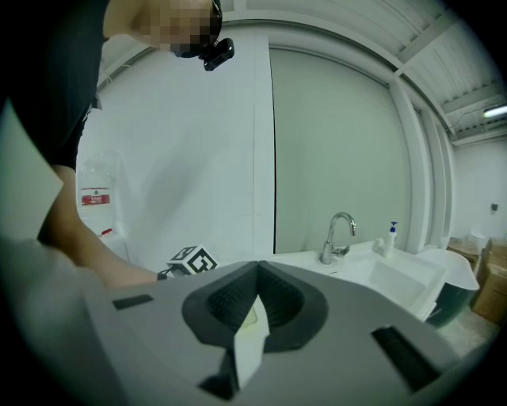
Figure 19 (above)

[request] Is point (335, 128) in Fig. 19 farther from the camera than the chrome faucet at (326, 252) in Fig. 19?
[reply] Yes
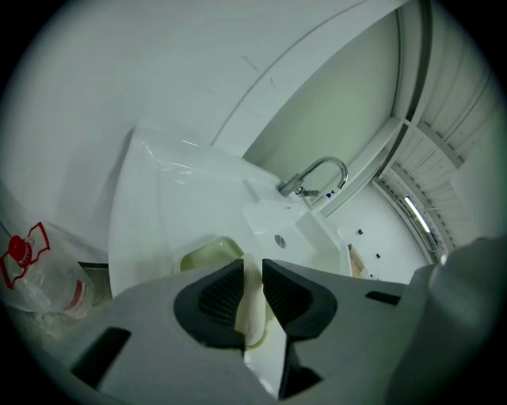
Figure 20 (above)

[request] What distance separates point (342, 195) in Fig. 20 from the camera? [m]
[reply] Approx. 2.411 metres
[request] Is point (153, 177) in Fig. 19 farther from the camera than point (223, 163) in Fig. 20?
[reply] Yes
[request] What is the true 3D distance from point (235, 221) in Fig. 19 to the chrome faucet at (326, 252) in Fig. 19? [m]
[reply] Approx. 0.464 metres
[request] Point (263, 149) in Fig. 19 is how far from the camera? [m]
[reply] Approx. 0.539 metres
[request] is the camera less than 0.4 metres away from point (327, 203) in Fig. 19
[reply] No
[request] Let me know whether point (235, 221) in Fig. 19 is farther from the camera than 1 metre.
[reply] No
